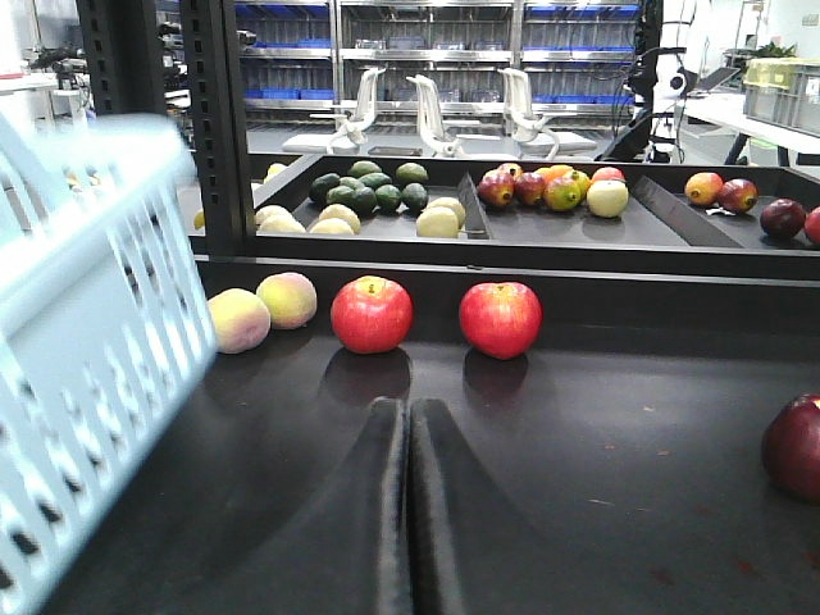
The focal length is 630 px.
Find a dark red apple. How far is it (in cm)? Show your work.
Pixel: (784, 214)
Endpoints: (782, 199), (782, 238)
Size in the image = 238 - 199 = 39 px
Real size ~ 7.4 cm
Depth = focal length * real size / size in the image = 630 * 7.4 / 39 = 119.5 cm
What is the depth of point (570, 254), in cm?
92.9
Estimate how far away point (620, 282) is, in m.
0.82
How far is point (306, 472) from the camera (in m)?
0.56
